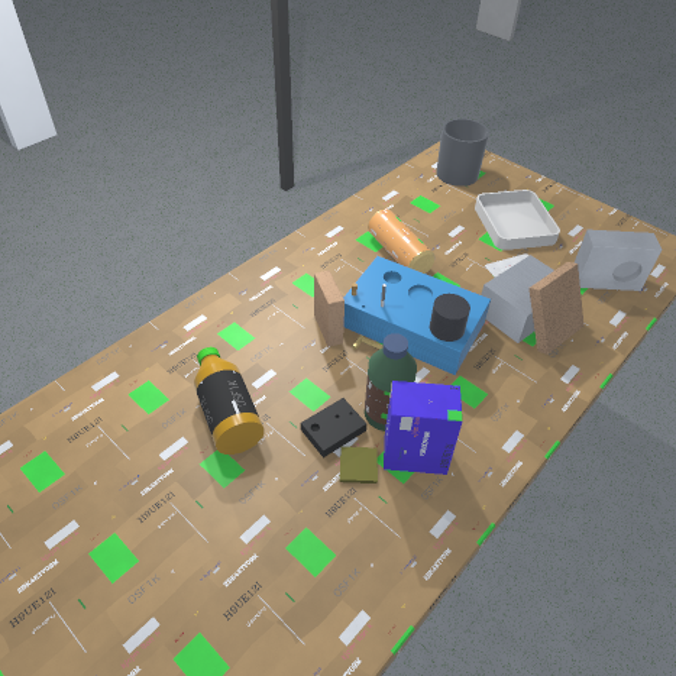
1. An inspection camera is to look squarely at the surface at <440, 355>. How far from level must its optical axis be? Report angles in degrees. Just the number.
0
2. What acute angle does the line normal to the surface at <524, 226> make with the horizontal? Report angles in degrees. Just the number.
90
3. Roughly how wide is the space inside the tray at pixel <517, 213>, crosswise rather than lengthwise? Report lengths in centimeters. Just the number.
11
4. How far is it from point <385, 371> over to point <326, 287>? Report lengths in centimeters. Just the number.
18
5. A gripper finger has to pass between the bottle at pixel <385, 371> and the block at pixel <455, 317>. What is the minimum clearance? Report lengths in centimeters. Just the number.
8
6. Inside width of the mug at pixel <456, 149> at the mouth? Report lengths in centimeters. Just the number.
8
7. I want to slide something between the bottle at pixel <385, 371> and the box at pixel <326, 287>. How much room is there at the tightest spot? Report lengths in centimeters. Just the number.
11
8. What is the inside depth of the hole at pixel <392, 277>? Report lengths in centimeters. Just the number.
1
